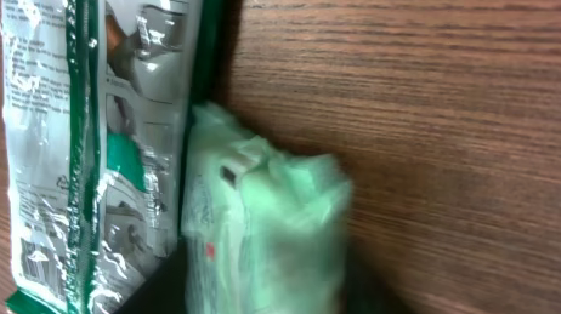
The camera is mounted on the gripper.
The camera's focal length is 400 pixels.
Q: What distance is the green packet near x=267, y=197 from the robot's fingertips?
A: approximately 2.9cm
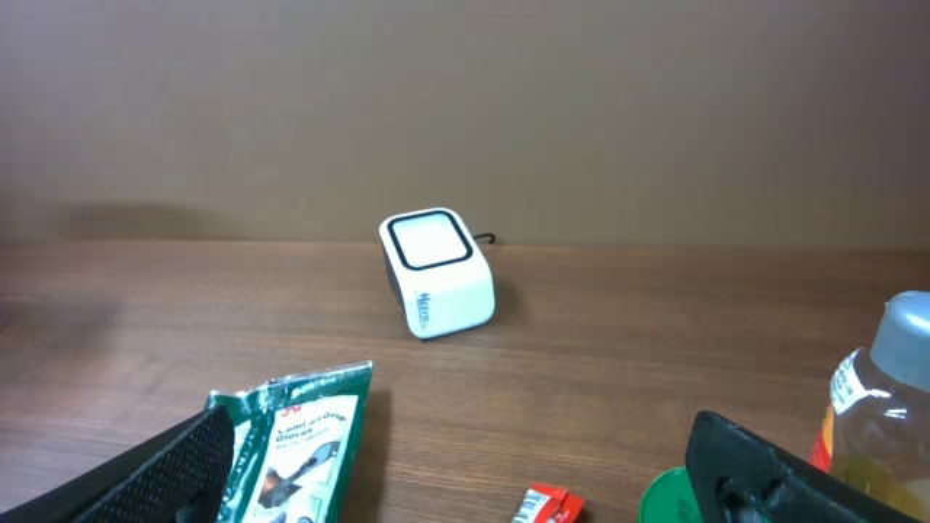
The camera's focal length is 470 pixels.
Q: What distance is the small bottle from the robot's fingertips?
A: approximately 18.8cm
